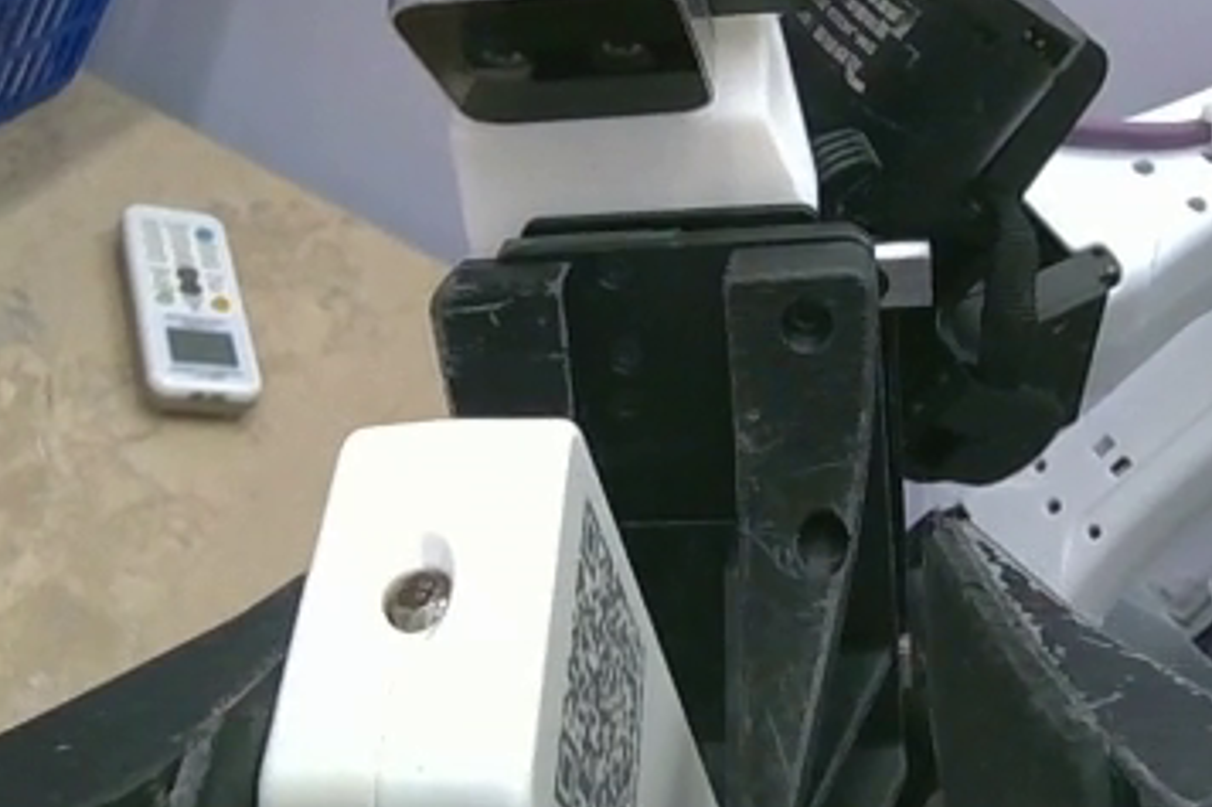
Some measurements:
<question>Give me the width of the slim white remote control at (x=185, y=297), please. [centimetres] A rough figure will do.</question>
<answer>Approximately 5 centimetres.</answer>
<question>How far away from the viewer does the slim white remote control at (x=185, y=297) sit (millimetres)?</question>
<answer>Approximately 615 millimetres.</answer>
